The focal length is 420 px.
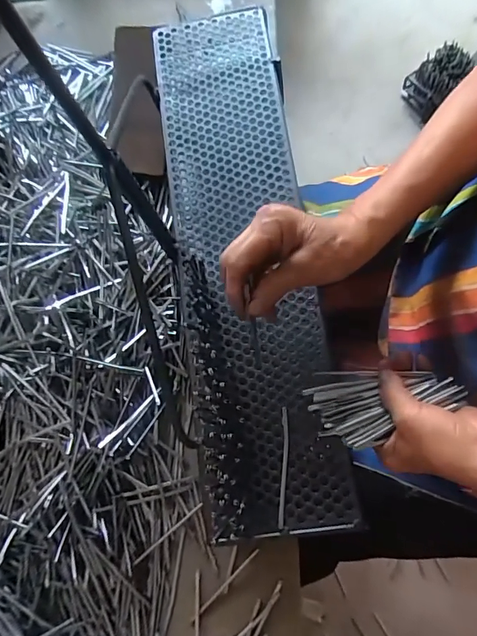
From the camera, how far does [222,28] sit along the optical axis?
532 millimetres

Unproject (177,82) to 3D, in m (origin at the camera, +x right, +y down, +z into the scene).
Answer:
(-0.075, -0.291, 0.520)

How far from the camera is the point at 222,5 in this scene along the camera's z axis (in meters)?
0.646

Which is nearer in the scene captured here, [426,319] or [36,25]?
[426,319]

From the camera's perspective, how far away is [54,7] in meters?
0.676

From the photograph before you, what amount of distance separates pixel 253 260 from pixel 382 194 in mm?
119

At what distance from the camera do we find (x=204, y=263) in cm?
45.3

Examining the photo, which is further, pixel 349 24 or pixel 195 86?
pixel 349 24

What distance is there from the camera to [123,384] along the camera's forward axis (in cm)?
48.4

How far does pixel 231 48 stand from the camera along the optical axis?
1.713 feet

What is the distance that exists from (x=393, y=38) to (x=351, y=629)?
1525mm

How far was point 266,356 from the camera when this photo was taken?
0.416 m

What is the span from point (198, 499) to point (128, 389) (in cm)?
14.7

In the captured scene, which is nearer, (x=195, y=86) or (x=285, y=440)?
(x=285, y=440)

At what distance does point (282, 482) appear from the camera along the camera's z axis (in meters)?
0.384

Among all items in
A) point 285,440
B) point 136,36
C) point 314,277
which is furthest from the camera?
point 136,36

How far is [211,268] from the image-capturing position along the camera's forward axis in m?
0.451

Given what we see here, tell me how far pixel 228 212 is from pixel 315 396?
0.222 metres

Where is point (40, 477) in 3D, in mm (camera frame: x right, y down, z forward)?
(-211, 171, 444)

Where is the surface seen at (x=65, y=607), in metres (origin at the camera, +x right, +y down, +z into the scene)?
(-0.183, 0.308, 0.439)

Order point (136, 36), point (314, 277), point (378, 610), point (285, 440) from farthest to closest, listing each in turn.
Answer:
point (378, 610), point (136, 36), point (285, 440), point (314, 277)

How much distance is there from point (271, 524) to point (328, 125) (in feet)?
3.598

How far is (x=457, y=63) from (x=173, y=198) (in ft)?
3.087
